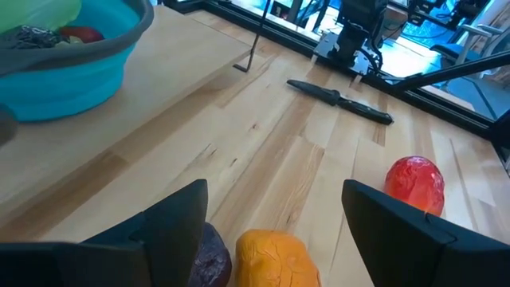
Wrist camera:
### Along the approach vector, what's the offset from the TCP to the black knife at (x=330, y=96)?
37.2 centimeters forward.

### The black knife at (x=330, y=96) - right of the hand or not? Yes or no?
yes

